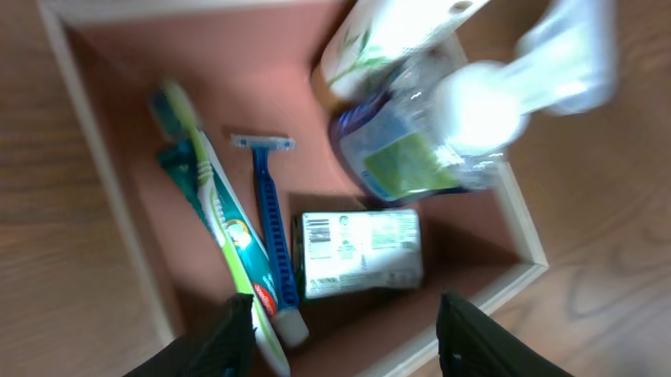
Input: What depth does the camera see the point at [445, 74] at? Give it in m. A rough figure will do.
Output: Around 0.18 m.
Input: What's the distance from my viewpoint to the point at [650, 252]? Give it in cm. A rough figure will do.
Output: I'd say 40 cm.
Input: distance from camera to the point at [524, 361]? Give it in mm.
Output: Approximately 60 mm.
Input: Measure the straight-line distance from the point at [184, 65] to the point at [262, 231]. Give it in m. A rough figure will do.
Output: It's about 0.11 m.
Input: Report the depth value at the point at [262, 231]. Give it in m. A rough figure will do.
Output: That's 0.23 m.
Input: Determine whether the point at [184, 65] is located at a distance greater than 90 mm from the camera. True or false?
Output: True
